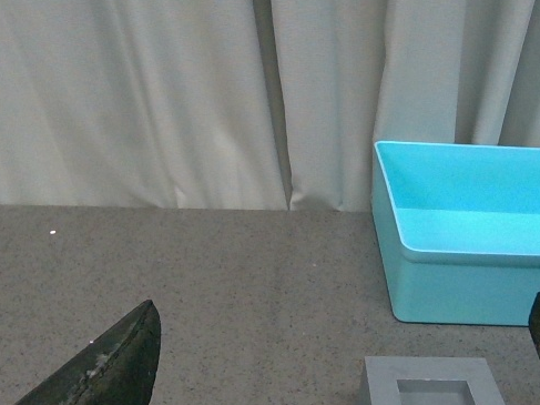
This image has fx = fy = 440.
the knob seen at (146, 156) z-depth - can't see any knob
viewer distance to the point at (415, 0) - 48.5 centimeters
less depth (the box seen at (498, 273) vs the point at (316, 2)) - the box seen at (498, 273)
